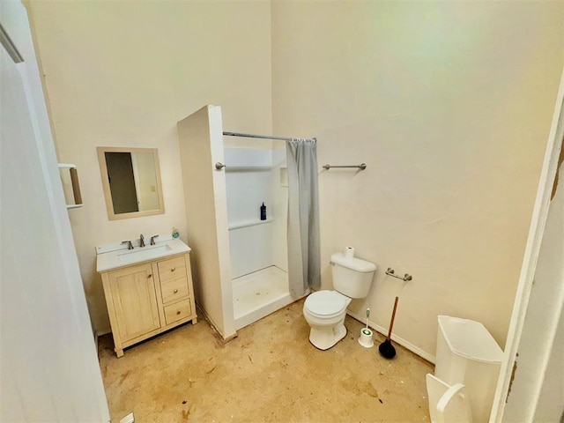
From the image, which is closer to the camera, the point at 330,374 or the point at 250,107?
the point at 330,374

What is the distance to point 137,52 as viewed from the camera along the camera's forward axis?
77.2 inches

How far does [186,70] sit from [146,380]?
2.66 metres

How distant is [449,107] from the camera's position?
1.46 meters

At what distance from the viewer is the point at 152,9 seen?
1970mm

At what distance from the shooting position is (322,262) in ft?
8.06

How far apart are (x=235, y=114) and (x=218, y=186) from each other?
48.5 inches

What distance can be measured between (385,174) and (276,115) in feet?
5.21

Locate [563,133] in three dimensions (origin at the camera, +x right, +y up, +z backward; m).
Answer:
(0.39, 0.11, -0.32)

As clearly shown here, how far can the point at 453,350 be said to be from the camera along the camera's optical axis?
1.30m

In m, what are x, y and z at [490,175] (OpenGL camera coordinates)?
(1.26, 0.22, -1.37)

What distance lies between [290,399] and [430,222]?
1.55m

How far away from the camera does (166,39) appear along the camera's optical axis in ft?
6.81

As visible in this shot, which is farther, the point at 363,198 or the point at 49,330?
the point at 363,198

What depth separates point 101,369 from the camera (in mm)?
1718

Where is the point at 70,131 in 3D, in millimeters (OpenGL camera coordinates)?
(-1663, 628, -1786)

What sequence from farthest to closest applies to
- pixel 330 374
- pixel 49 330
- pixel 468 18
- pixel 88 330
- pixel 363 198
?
pixel 363 198 → pixel 330 374 → pixel 468 18 → pixel 88 330 → pixel 49 330

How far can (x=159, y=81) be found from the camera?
210 centimetres

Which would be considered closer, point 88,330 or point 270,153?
point 88,330

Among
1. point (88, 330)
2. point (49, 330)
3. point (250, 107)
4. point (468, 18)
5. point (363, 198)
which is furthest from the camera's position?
point (250, 107)

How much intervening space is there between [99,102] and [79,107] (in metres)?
0.14

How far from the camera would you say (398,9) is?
1.61 meters

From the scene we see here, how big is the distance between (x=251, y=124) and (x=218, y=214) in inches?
55.6
